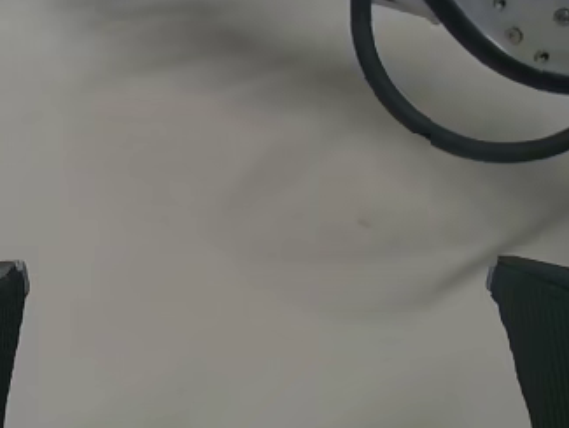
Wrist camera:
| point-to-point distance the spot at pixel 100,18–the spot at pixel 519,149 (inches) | 8 |
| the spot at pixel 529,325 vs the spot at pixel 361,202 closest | spot at pixel 529,325 |
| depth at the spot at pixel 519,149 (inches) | 9 |
